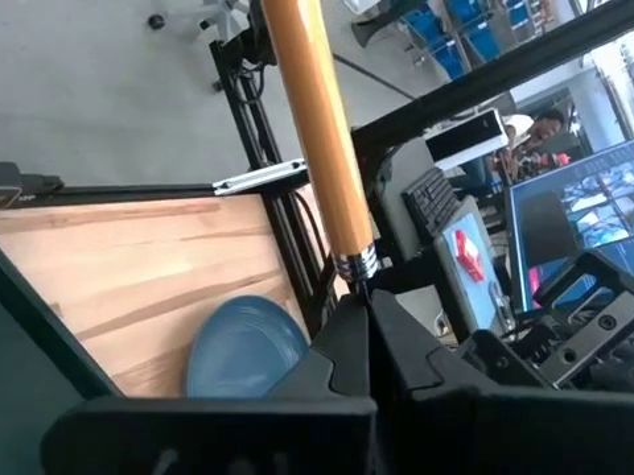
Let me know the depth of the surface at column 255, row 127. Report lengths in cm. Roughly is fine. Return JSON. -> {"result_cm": 81}
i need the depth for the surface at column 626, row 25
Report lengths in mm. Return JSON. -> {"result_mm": 493}
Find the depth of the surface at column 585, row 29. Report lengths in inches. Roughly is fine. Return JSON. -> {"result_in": 20}
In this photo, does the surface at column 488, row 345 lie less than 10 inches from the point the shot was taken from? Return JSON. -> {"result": true}
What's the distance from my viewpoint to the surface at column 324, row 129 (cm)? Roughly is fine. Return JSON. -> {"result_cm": 9}
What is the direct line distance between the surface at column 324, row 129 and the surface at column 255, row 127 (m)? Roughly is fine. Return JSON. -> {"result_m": 0.75}
